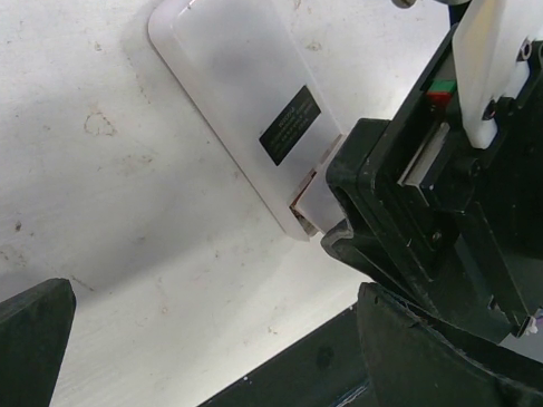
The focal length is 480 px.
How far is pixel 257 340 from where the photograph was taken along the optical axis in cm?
25.7

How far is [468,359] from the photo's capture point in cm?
8.6

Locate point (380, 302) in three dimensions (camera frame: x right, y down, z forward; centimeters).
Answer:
(2.8, 2.6, 12.7)

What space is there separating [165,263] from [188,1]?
0.360 ft

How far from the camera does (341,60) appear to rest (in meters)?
0.269

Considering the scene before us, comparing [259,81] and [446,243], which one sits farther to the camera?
[259,81]

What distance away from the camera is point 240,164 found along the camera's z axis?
0.728ft

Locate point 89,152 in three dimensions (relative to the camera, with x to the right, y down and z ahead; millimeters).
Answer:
(-70, -20, 183)

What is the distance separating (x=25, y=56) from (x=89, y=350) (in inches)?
4.62

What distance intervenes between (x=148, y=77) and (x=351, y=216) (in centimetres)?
10.3

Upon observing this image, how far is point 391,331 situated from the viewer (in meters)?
0.117

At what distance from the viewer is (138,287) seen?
0.205 metres

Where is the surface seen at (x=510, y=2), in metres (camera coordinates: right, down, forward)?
(0.050, -0.042, 0.108)

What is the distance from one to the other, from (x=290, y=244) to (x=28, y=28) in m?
0.160

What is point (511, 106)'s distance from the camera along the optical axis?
0.130 metres

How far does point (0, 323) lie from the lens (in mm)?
97

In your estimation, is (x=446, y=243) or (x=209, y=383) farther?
(x=209, y=383)

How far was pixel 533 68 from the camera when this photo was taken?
0.136 m

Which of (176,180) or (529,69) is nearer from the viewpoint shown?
(529,69)

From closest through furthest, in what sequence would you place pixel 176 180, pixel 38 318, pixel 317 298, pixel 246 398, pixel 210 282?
1. pixel 38 318
2. pixel 176 180
3. pixel 210 282
4. pixel 246 398
5. pixel 317 298

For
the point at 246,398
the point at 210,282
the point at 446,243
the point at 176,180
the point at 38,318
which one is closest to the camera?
the point at 38,318

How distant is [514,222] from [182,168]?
130 mm

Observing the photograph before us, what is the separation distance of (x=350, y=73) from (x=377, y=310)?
6.97 inches
